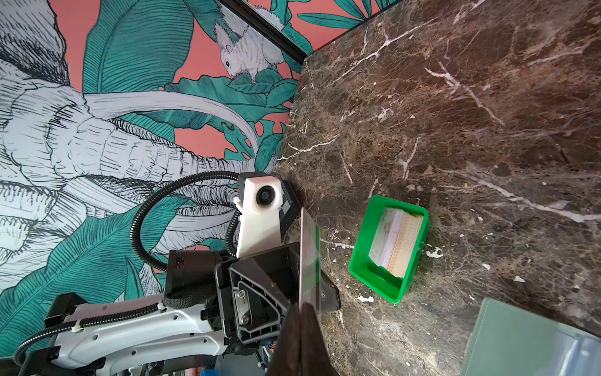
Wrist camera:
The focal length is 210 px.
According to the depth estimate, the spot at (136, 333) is 285 millimetres from the camera.
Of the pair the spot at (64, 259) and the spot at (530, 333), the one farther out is the spot at (64, 259).
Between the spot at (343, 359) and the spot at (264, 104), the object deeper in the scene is the spot at (264, 104).
